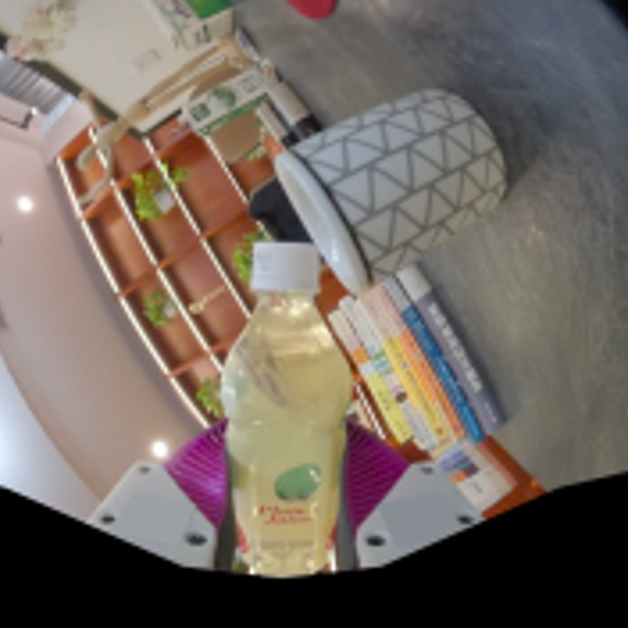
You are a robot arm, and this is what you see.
**depth of the plastic bottle
I need it in centimeters. Leave out the unit.**
10

**How far does the camera sit from pixel (83, 208)? I need it in centimeters. Leave out the unit.**
206

**Depth to pixel (144, 387), please. I need it in centimeters. Leave out the unit.**
223

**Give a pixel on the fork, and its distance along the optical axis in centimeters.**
Not found.

